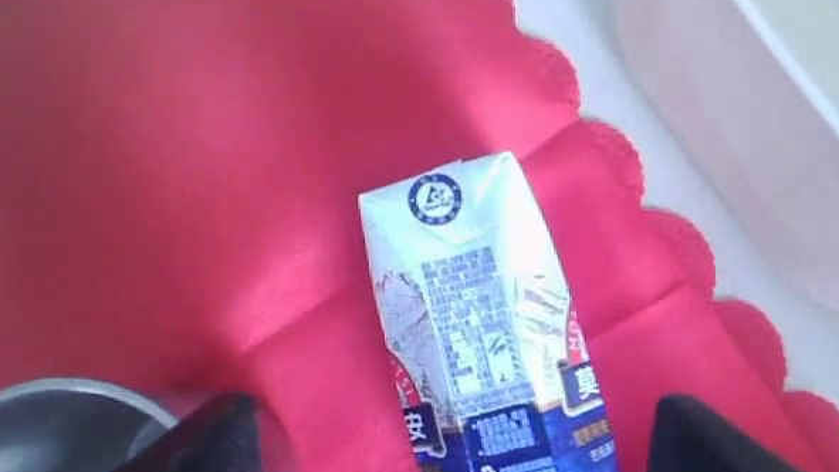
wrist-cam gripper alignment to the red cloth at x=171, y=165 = 9 centimeters left, 2 centimeters up.
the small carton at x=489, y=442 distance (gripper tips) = 5 centimeters.
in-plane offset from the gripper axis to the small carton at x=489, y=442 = 1 centimeter right, 3 centimeters down.
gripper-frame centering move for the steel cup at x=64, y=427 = Shift 11 centimeters left and 4 centimeters down.
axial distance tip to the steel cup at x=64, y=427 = 7 centimeters.
